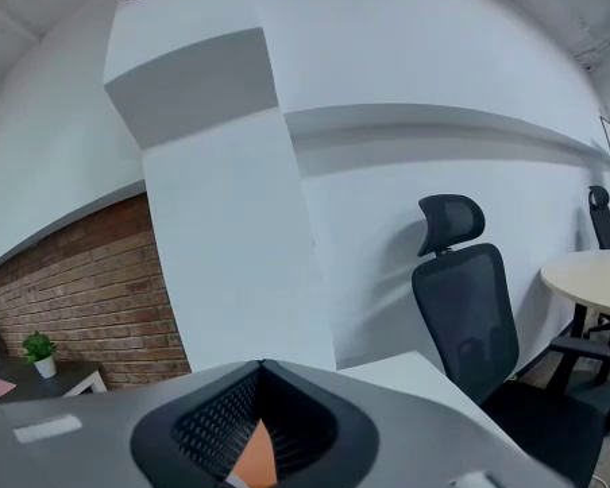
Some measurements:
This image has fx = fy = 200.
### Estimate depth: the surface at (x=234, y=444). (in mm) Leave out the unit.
63

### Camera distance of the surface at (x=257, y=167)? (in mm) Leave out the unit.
487

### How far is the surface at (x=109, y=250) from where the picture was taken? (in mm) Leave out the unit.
595

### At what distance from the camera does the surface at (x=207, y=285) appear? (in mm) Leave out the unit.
474

